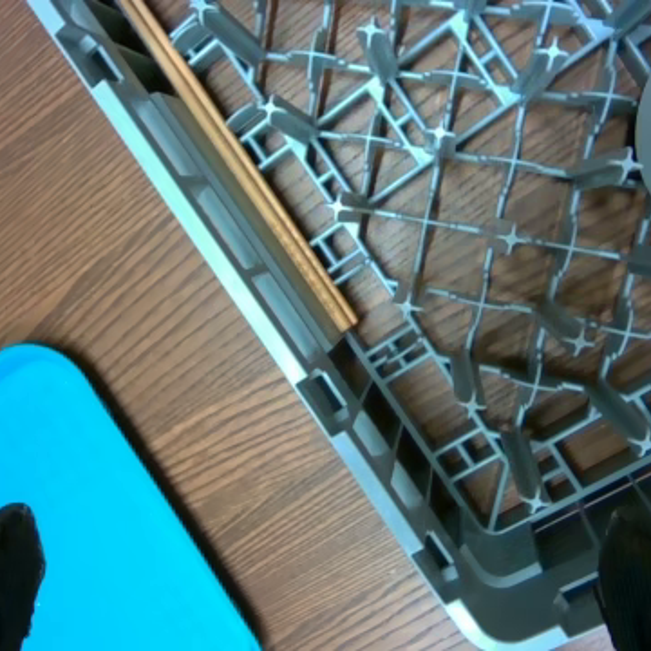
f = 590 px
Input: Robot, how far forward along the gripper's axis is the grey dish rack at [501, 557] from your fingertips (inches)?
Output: I'd say 6.5 in.
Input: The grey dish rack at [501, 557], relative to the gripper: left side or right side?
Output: Right, judging by the image.
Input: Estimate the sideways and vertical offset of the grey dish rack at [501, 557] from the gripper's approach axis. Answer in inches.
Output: The gripper should go 3.9 in to the right and 7.0 in down.
